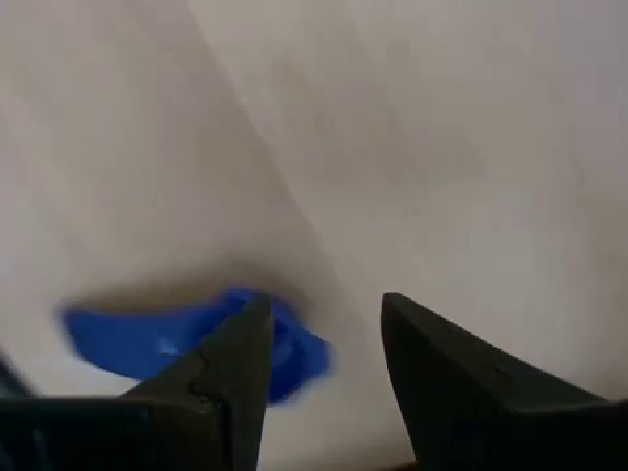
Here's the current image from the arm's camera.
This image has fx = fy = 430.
Quick one: depth of the spot at pixel column 390, row 454? Tell me briefly. Answer: The depth is 21.1 cm.
Give me the depth of the spot at pixel column 144, row 208. Tell me briefly. Answer: 17.1 cm, roughly.
How far is the spot at pixel column 424, row 217 from me, looking through this camera? Tell me briefly. Answer: Its depth is about 16.4 cm.
Is the spot at pixel column 296, row 449 located more distant from the camera compared to the spot at pixel column 166, row 139? Answer: Yes
What distance separates the spot at pixel column 419, row 221 from the camera? Tell me briefly. Answer: That's 16.4 cm.
For this image, determine the depth of the spot at pixel column 408, row 139. Tell me briefly. Answer: Roughly 15.3 cm.
If you measured straight from the spot at pixel column 296, row 449 to the spot at pixel column 166, row 139 with a ruler, what would you get? Tell me briefly. Answer: About 16.4 cm, straight-line.
